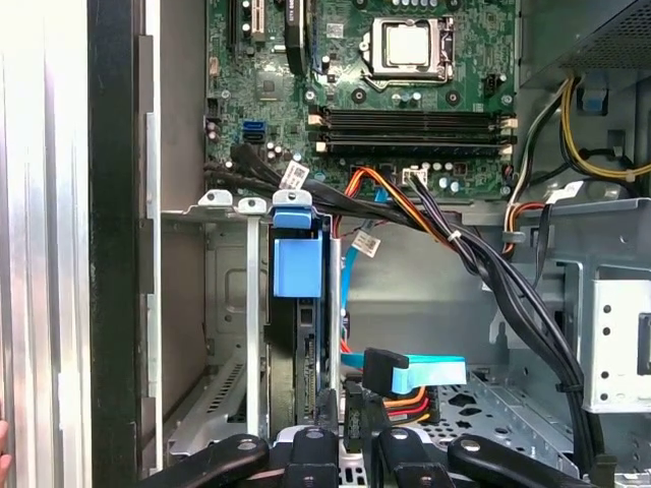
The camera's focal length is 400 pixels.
[request] Toward which side of the frame must the motherboard @ column 397, row 86 be moved to get to the smooth blue plastic latch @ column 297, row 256? Say left or right.
[reply] left
[request] For the smooth blue plastic latch @ column 297, row 256 to reach the location of the green circuit board @ column 251, row 81, what distances along the camera's left/right, up/down and forward/back are needed? Use centimetres. Count right and down and forward as positive.
[reply] -4.6, -13.5, +13.5
[request] In camera depth, does carrying the motherboard @ column 397, row 86 to the smooth blue plastic latch take it farther from the lens or closer to the lens?
[reply] closer
[request] In the displayed image, does the motherboard @ column 397, row 86 lie down or up relative to the smooth blue plastic latch?
[reply] up
[request] Estimate the width of the smooth blue plastic latch: is it above 0.9 centimeters? (Y/N)
[reply] Y
